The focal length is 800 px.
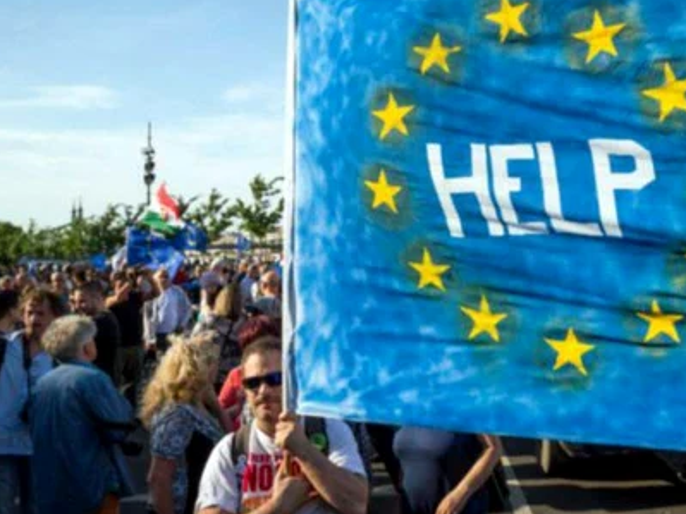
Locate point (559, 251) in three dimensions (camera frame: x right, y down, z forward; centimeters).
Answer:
(63, -2, 228)

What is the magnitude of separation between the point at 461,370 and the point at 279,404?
682mm

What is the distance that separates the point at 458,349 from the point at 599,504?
185 inches

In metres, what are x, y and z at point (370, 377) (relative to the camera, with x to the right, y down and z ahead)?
(0.09, 0.38, 2.55)

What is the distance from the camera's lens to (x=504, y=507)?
628 cm

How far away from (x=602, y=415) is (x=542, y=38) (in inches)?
44.1

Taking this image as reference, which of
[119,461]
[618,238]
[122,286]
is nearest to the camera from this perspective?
[618,238]

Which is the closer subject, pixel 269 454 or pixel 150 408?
pixel 269 454

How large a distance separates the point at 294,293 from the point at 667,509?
15.9 ft

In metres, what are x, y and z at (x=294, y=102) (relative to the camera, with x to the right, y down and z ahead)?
(-0.16, -0.52, 2.73)

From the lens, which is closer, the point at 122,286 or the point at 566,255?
the point at 566,255

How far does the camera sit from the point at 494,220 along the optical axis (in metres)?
2.38

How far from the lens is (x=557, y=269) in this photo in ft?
7.51

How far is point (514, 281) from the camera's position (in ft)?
7.74

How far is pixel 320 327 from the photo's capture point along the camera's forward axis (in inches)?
104

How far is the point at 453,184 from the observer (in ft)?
8.03

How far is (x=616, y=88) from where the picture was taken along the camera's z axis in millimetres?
2215

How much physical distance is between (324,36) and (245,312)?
5.09 m

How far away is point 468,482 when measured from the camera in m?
3.61

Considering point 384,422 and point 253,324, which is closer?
point 384,422

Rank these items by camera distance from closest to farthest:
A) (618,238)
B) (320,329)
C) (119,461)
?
(618,238)
(320,329)
(119,461)

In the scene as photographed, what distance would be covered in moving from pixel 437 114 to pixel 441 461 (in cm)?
186

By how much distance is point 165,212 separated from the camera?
20.3 metres
